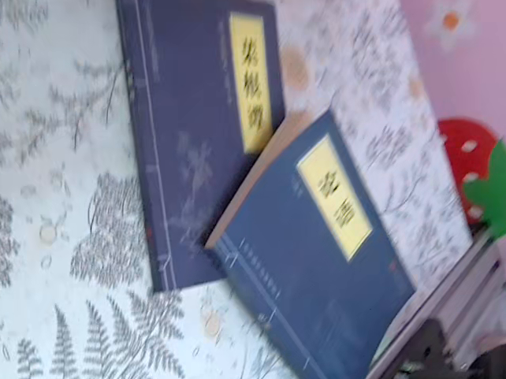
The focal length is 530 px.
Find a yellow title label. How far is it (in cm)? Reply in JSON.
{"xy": [320, 169], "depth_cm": 37.4}
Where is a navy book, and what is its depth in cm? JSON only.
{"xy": [199, 37], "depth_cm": 35.3}
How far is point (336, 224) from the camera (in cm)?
38.7
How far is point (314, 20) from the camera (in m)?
0.478
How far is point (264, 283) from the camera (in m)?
0.345
